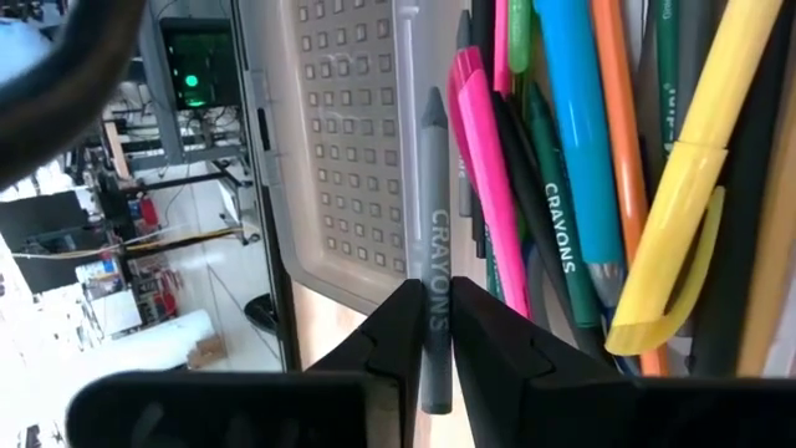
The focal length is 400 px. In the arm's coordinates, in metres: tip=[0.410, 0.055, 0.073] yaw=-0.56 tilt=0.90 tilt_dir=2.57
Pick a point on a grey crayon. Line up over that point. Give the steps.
Grey crayon: pixel (434, 299)
Spot straight below the gripper: (552, 248)
Gap right in the image ~ 0.005 m, after correcting for the viewing angle (in raw pixels, the point is left of the landing spot)
Gap up in the image ~ 0.005 m, after correcting for the viewing angle (in raw pixels, the point is below the landing spot)
Image right, in the arm's axes = (cos(yaw), sin(yaw)) = (cos(-0.56), sin(-0.56)) = (0.847, -0.531)
Image up, in the arm's axes = (-sin(yaw), cos(yaw)) = (0.531, 0.847)
Move = gap right * image right + gap up * image up = 0.005 * (0.847, -0.531) + 0.005 * (0.531, 0.847) = (0.007, 0.002) m
Goal = tip + move = (0.410, 0.055) + (0.007, 0.002) = (0.417, 0.057) m
Distance to move = sqrt(0.007**2 + 0.002**2) = 0.007 m
Lined up already (within 0.02 m)? 0.007 < 0.02, so yes
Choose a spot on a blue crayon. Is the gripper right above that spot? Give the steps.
Blue crayon: pixel (575, 125)
Spot straight below the gripper: (552, 248)
Gap right in the image ~ 0.003 m
Gap up in the image ~ 0.043 m
Image right, in the arm's axes = (cos(yaw), sin(yaw)) = (cos(-0.56), sin(-0.56)) = (0.847, -0.531)
Image up, in the arm's axes = (-sin(yaw), cos(yaw)) = (0.531, 0.847)
Move = gap right * image right + gap up * image up = 0.003 * (0.847, -0.531) + 0.043 * (0.531, 0.847) = (0.025, 0.035) m
Goal = tip + move = (0.410, 0.055) + (0.025, 0.035) = (0.435, 0.090) m
Distance to move = sqrt(0.025**2 + 0.035**2) = 0.043 m
Lined up (within 0.02 m)? 0.043 >= 0.02, so no
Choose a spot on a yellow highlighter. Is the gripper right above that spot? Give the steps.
Yellow highlighter: pixel (678, 187)
Spot straight below the gripper: (552, 248)
Gap right in the image ~ 0.036 m
Gap up in the image ~ 0.031 m
Image right, in the arm's axes = (cos(yaw), sin(yaw)) = (cos(-0.56), sin(-0.56)) = (0.847, -0.531)
Image up, in the arm's axes = (-sin(yaw), cos(yaw)) = (0.531, 0.847)
Move = gap right * image right + gap up * image up = 0.036 * (0.847, -0.531) + 0.031 * (0.531, 0.847) = (0.047, 0.007) m
Goal = tip + move = (0.410, 0.055) + (0.047, 0.007) = (0.457, 0.062) m
Distance to move = sqrt(0.047**2 + 0.007**2) = 0.048 m
Lined up (within 0.02 m)? 0.048 >= 0.02, so no
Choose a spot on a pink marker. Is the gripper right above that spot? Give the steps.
Pink marker: pixel (491, 187)
Spot straight below the gripper: (552, 248)
Gap right in the image ~ -0.022 m
Gap up in the image ~ 0.019 m
Image right, in the arm's axes = (cos(yaw), sin(yaw)) = (cos(-0.56), sin(-0.56)) = (0.847, -0.531)
Image up, in the arm's axes = (-sin(yaw), cos(yaw)) = (0.531, 0.847)
Move = gap right * image right + gap up * image up = -0.022 * (0.847, -0.531) + 0.019 * (0.531, 0.847) = (-0.009, 0.028) m
Goal = tip + move = (0.410, 0.055) + (-0.009, 0.028) = (0.401, 0.083) m
Distance to move = sqrt((-0.009)**2 + 0.028**2) = 0.029 m
Lined up (within 0.02 m)? 0.029 >= 0.02, so no
